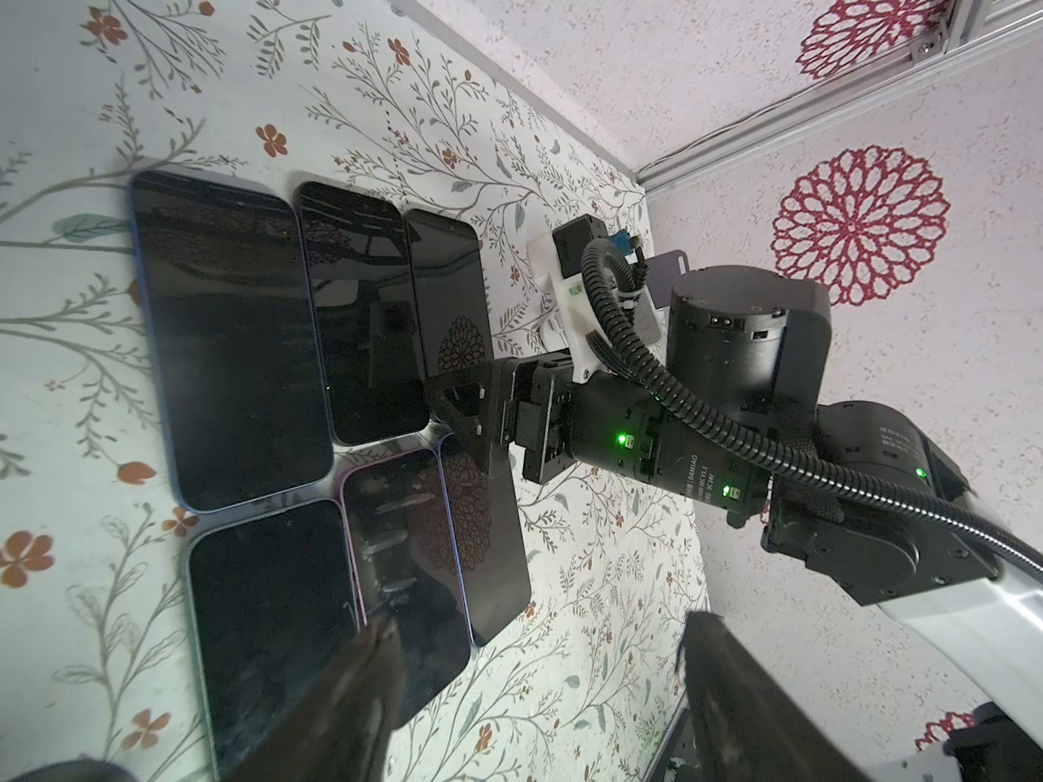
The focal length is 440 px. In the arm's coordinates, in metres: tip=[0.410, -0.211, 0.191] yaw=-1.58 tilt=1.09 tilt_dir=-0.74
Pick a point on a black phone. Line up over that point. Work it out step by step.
Black phone: pixel (390, 492)
Going straight down, the gripper lands at: (227, 573)
Gap right in the image ≈ 0.081 m
Gap up in the image ≈ 0.036 m
Image right, in the arm's axes = (cos(yaw), sin(yaw)) = (cos(-1.58), sin(-1.58)) = (-0.009, -1.000)
Image up, in the arm's axes = (-sin(yaw), cos(yaw)) = (1.000, -0.009)
Move = gap right · image right + gap up · image up = 0.081 · (-0.009, -1.000) + 0.036 · (1.000, -0.009) = (0.035, -0.081) m
Target = tip + move = (0.410, -0.211) + (0.035, -0.081) = (0.445, -0.292) m
Distance to move = √(0.035² + (-0.081)²) = 0.088 m
Lined up before the move (within 0.02 m)? 0.088 ≥ 0.02, so no
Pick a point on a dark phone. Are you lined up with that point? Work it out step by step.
Dark phone: pixel (486, 528)
Going straight down, the gripper lands at: (227, 573)
Gap right in the image ≈ 0.167 m
Gap up in the image ≈ 0.014 m
Image right, in the arm's axes = (cos(yaw), sin(yaw)) = (cos(-1.58), sin(-1.58)) = (-0.009, -1.000)
Image up, in the arm's axes = (-sin(yaw), cos(yaw)) = (1.000, -0.009)
Move = gap right · image right + gap up · image up = 0.167 · (-0.009, -1.000) + 0.014 · (1.000, -0.009) = (0.012, -0.167) m
Target = tip + move = (0.410, -0.211) + (0.012, -0.167) = (0.422, -0.378) m
Distance to move = √(0.012² + (-0.167)²) = 0.167 m
Lined up (within 0.02 m)? 0.167 ≥ 0.02, so no
